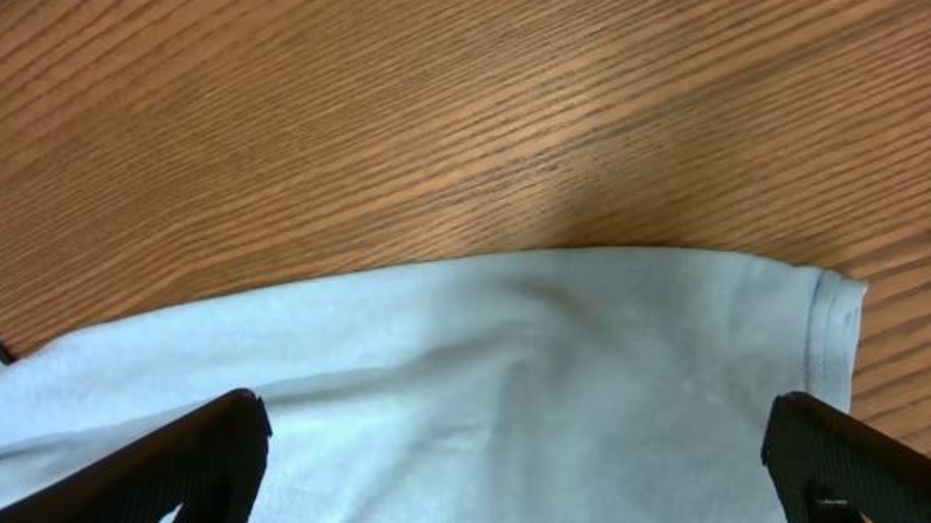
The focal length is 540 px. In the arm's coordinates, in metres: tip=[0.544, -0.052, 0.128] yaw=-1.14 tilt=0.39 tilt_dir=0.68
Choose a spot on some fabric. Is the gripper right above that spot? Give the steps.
Fabric: at (544, 384)
Where the gripper would land: (549, 290)
Offset right in the image ~ -0.001 m
Offset up in the image ~ -0.040 m
Image right, in the arm's axes = (cos(yaw), sin(yaw)) = (cos(-1.14), sin(-1.14)) = (0.418, -0.909)
Image up, in the arm's axes = (-sin(yaw), cos(yaw)) = (0.909, 0.418)
Move = offset right * image right + offset up * image up = -0.001 * (0.418, -0.909) + (-0.040) * (0.909, 0.418) = (-0.037, -0.016) m
New position = tip + move = (0.544, -0.052) + (-0.037, -0.016) = (0.507, -0.068) m
Distance to move = sqrt((-0.037)**2 + (-0.016)**2) = 0.040 m
Lined up (within 0.02 m)? 0.040 >= 0.02, so no
